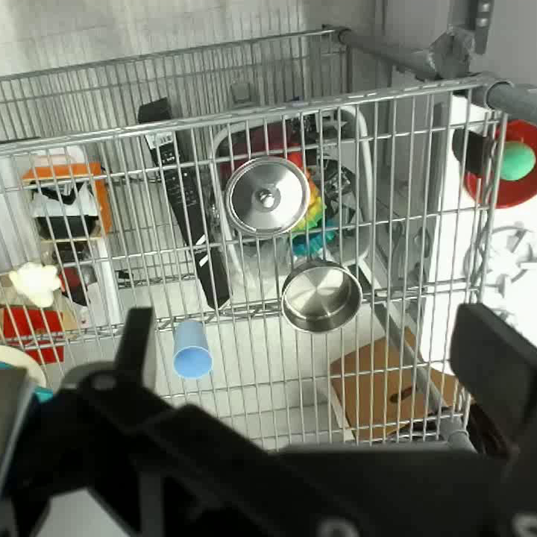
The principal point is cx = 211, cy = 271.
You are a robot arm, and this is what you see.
Operator: What is the camera-relative position of the blue cup, in cm, with the axes x right, y up, z backward?
Robot: (-2.0, -9.4, -65.3)
Operator: How is the silver lid positioned relative to the camera? Give its x, y, z in cm, where the axes are x right, y up, z backward.
Robot: (6.4, 8.5, -61.5)
Operator: Camera-frame coordinates of the white doll (x right, y up, z backward), in cm?
Robot: (-19.7, -1.6, -62.0)
